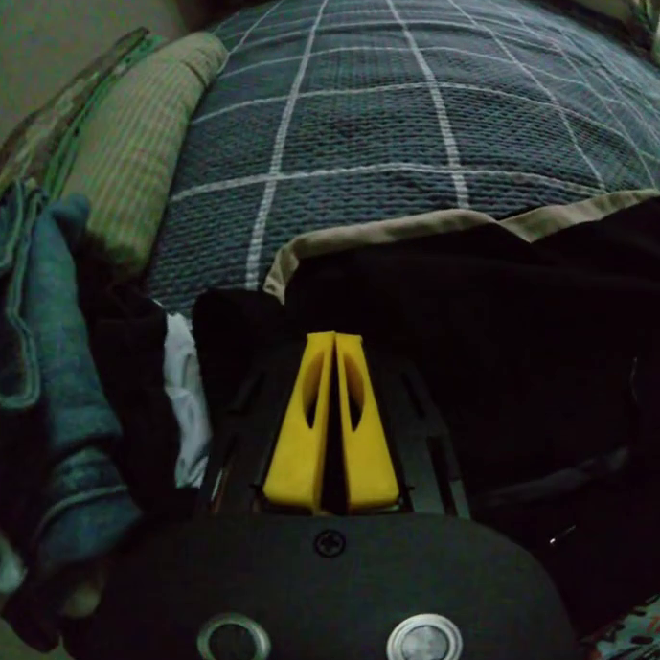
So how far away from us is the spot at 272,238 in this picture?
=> 31.5 centimeters
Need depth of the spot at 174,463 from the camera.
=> 17.6 centimeters
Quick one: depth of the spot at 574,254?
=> 22.0 centimeters
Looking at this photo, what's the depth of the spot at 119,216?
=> 26.0 centimeters
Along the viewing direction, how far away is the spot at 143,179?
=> 28.8 centimeters
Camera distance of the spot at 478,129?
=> 30.8 centimeters
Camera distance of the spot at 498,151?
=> 29.1 centimeters
